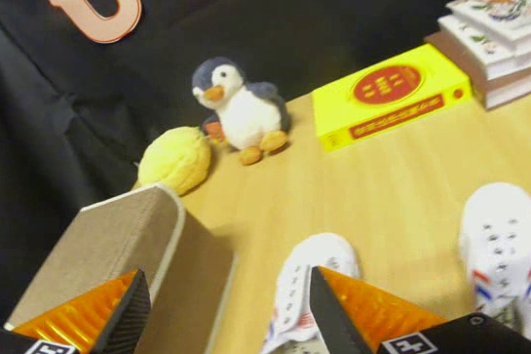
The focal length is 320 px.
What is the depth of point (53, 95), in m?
1.061
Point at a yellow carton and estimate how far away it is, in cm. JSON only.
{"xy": [403, 89], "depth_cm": 46.6}
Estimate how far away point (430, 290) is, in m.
0.230
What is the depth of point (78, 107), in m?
1.087
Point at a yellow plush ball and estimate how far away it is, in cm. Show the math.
Pixel: (173, 164)
Endpoints: (145, 151), (209, 166)
Size in the image = √((209 − 145)² + (166 − 151)²) = 66 px
Actual size ≈ 13.3 cm
Depth = focal length × actual size ÷ size in the image = 320 × 13.3 ÷ 66 = 64.5 cm
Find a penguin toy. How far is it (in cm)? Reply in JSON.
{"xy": [247, 103], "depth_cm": 58.3}
